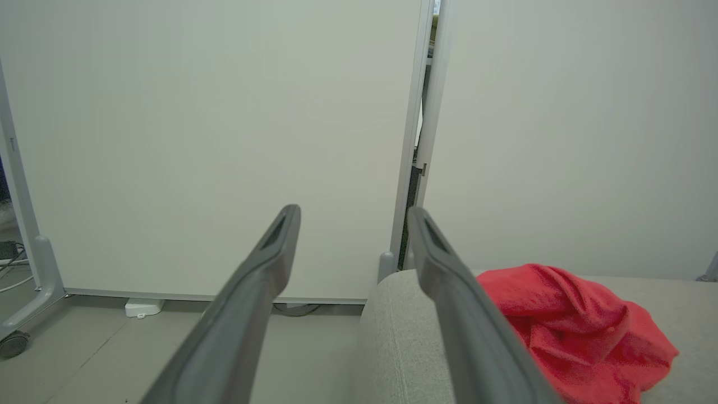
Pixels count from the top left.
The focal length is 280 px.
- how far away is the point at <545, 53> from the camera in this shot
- 64.8 centimeters
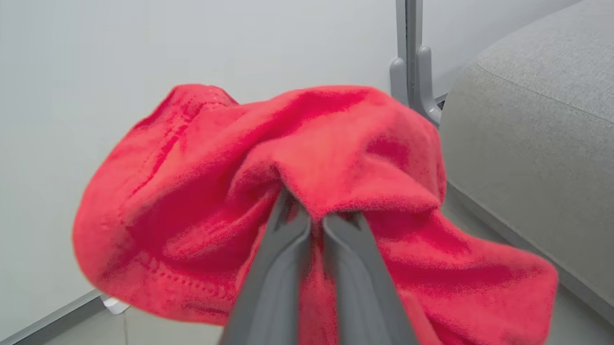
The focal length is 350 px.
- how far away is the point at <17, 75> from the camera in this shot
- 46.4 centimeters
